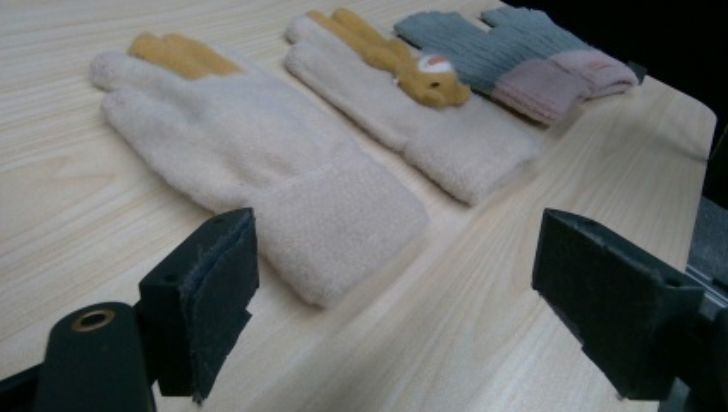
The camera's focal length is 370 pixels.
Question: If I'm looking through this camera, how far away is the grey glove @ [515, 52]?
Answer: about 31.3cm

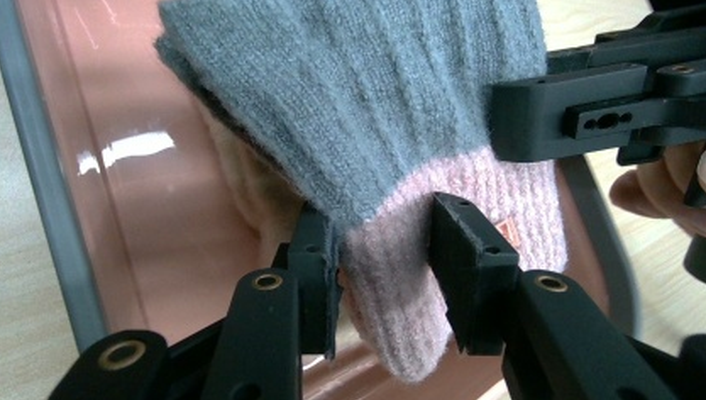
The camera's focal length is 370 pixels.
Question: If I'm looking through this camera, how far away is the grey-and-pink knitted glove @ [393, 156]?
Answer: about 8.9cm

